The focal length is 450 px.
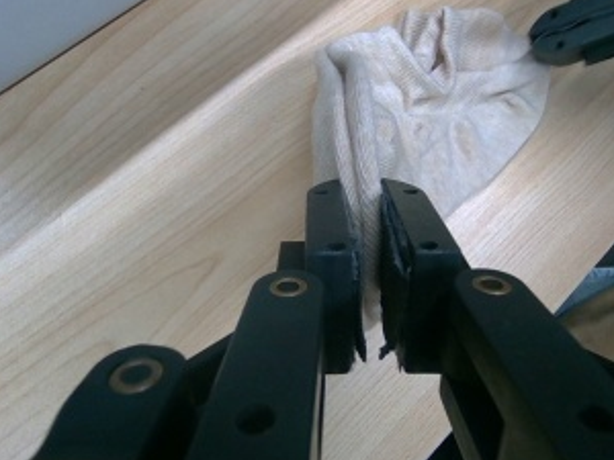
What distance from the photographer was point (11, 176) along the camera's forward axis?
16.4cm

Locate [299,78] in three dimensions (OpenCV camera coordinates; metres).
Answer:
(-0.003, -0.064, 0.189)

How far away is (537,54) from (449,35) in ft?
0.12

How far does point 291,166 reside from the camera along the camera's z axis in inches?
7.30

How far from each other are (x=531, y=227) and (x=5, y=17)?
0.718 feet

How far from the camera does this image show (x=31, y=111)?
16.6cm

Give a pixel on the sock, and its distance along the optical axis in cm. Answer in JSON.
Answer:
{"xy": [449, 103], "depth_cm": 19.4}

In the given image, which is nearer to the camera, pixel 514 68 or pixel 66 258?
pixel 66 258

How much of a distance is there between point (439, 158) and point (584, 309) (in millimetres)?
177

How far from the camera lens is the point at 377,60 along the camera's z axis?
18.5 centimetres

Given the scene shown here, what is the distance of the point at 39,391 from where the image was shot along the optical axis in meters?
0.16

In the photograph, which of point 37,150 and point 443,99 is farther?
point 443,99

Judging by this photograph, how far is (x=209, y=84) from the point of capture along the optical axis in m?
0.18

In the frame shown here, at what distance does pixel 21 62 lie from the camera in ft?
0.50

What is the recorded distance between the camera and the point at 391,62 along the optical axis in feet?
0.61

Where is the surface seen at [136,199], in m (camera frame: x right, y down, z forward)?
(-0.065, -0.012, 0.172)

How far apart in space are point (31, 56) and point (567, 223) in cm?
23.8

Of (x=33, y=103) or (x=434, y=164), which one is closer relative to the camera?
(x=33, y=103)
